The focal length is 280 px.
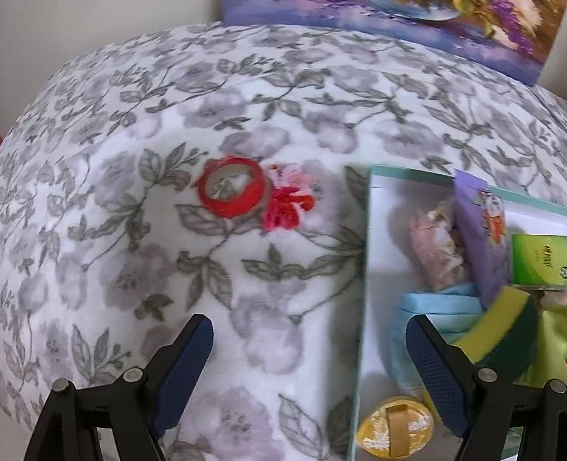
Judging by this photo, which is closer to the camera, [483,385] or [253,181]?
[483,385]

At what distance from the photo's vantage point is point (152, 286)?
213 mm

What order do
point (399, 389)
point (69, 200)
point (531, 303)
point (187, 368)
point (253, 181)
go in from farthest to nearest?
point (69, 200), point (253, 181), point (399, 389), point (531, 303), point (187, 368)

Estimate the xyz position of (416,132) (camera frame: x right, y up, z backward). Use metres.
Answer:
(0.141, 0.108, -0.265)

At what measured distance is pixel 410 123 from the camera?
27.0cm

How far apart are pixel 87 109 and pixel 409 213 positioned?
47.9 cm

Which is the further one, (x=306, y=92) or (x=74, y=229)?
(x=306, y=92)

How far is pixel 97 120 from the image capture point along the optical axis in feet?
1.046

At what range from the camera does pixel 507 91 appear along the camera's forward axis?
308 millimetres

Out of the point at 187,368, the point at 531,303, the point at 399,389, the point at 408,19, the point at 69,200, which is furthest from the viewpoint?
the point at 408,19

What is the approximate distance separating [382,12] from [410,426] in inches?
20.68

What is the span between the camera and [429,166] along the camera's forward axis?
24.6 cm

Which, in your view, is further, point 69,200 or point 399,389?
point 69,200

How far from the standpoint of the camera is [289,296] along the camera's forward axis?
20.4cm

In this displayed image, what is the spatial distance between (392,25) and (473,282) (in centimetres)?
42.1

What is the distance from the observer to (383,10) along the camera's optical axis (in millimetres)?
325

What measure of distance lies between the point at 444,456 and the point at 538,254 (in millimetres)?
185

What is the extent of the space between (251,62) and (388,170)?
25.9 cm

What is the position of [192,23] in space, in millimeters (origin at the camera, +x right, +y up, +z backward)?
(-194, 420, -432)

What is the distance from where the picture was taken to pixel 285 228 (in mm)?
213

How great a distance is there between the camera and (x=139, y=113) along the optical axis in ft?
1.016

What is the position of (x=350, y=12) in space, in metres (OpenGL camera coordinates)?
(0.099, 0.358, -0.345)

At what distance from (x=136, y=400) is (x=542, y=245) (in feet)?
0.940
